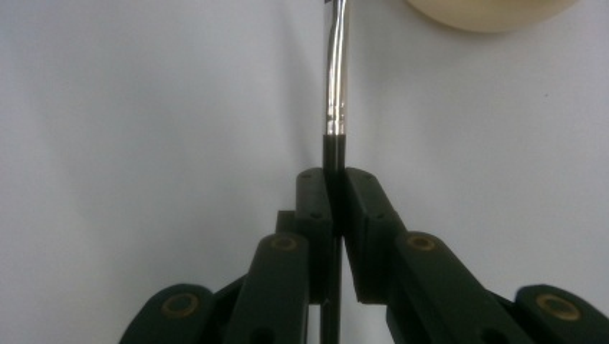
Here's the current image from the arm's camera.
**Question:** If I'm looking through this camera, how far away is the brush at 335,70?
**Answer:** 8.3cm

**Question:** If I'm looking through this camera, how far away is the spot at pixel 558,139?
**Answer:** 14.3cm

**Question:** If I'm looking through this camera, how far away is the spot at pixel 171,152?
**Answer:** 13.3cm

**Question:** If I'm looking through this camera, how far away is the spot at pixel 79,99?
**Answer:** 13.0cm

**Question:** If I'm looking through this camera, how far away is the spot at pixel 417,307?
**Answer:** 5.5cm

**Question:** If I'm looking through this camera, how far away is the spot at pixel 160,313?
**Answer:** 5.2cm

